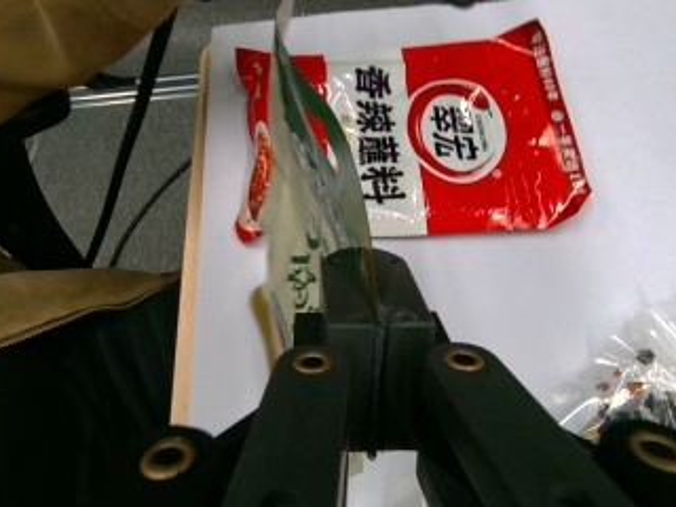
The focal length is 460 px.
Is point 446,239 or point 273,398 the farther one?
point 446,239

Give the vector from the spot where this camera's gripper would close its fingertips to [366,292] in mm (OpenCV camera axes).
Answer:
(1, 1, -24)

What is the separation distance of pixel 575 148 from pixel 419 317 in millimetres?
263

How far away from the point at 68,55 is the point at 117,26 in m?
0.037

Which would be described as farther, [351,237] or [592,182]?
[592,182]

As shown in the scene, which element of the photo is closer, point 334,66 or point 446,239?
point 446,239

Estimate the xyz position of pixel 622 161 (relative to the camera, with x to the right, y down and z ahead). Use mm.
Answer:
(181, -59, 299)

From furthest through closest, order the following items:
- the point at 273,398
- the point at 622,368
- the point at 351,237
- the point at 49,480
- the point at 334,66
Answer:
the point at 334,66
the point at 49,480
the point at 622,368
the point at 351,237
the point at 273,398

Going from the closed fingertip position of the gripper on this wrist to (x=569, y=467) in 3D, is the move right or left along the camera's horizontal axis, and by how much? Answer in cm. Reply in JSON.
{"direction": "right", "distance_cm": 2.1}

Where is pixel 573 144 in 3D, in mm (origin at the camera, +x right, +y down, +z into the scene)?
(149, -69, 295)

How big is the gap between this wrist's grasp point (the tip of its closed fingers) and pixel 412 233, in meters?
0.172

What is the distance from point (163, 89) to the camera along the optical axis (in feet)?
4.017

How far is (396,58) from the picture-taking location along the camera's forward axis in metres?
0.337

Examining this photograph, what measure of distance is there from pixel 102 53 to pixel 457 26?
0.834 feet

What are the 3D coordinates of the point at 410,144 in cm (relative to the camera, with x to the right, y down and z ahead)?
(4.8, -7.2, 30.5)

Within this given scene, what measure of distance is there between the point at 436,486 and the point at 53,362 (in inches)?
13.31

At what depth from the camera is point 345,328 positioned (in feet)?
0.255

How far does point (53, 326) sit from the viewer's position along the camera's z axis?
1.110 feet

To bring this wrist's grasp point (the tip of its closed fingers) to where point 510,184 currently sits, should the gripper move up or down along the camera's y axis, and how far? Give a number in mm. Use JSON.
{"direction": "up", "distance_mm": 49}

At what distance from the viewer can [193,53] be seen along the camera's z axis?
1.271m

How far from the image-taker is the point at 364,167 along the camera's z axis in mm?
294

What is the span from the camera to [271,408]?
0.195 feet

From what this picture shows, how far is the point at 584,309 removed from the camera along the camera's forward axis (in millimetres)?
259

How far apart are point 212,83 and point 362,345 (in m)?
0.316

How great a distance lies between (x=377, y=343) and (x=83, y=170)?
4.064ft

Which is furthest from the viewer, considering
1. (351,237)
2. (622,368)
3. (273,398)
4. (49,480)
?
(49,480)

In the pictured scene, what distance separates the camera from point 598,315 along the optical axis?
10.14 inches
